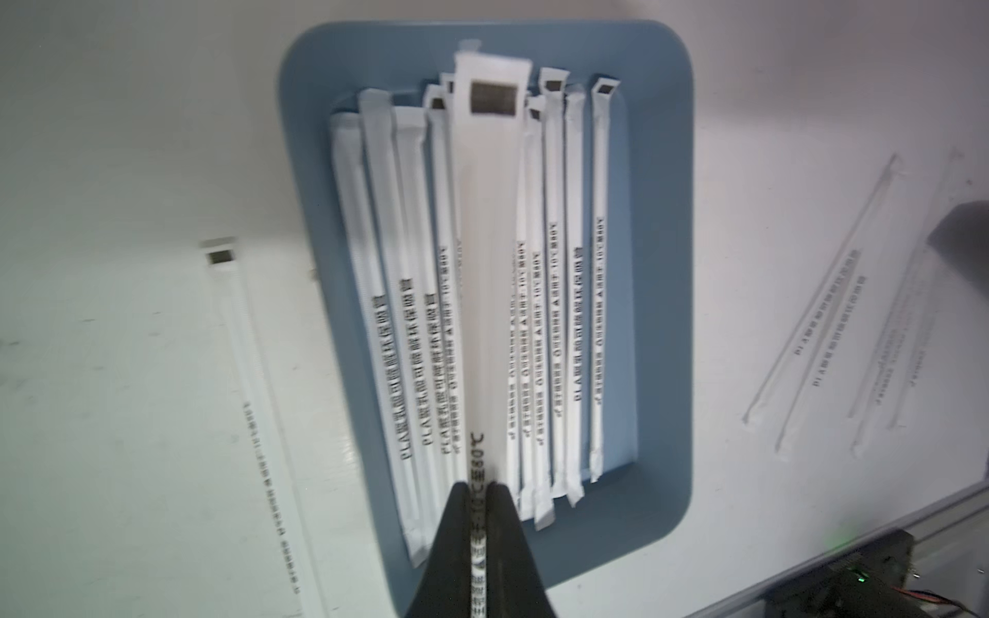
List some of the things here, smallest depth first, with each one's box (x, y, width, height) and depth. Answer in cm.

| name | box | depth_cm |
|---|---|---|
| blue plastic tray | [279, 21, 414, 593] | 23.7 |
| clear plastic wrapper | [743, 154, 159, 273] | 27.8 |
| clear plastic wrapper | [775, 155, 127, 304] | 28.5 |

